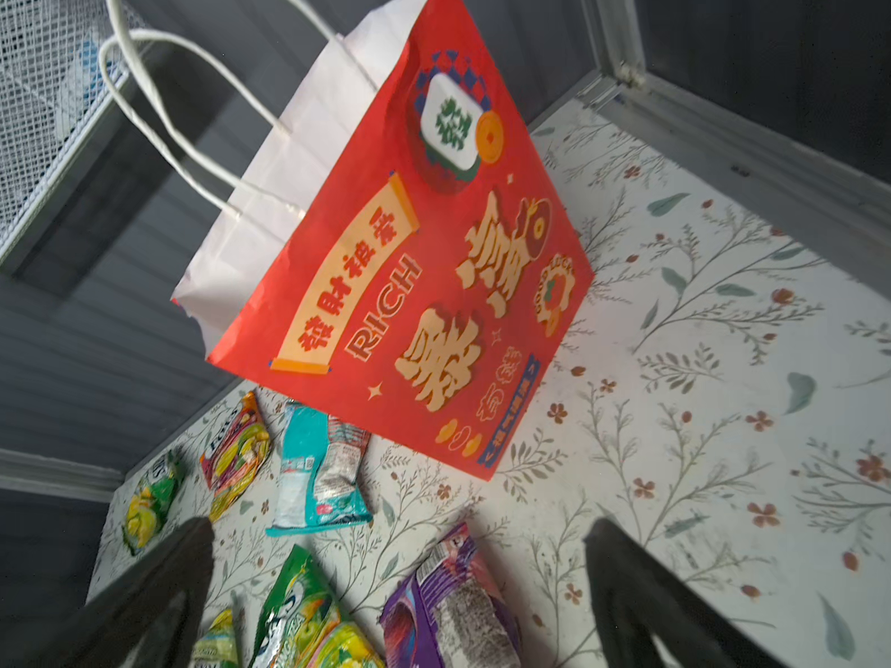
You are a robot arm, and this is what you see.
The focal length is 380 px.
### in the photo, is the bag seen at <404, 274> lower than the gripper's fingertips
No.

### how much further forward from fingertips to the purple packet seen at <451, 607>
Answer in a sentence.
The remaining forward travel before the fingers are even with the purple packet seen at <451, 607> is 99 millimetres.

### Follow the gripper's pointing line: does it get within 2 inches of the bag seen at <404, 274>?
yes

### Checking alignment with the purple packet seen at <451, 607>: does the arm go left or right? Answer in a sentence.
The purple packet seen at <451, 607> lies to the gripper's right.

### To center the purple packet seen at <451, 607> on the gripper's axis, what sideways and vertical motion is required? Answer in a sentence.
To line the gripper up with the purple packet seen at <451, 607> in its own frame, it should move 35 millimetres right and 207 millimetres down.

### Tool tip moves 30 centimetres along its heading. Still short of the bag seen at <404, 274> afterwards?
no

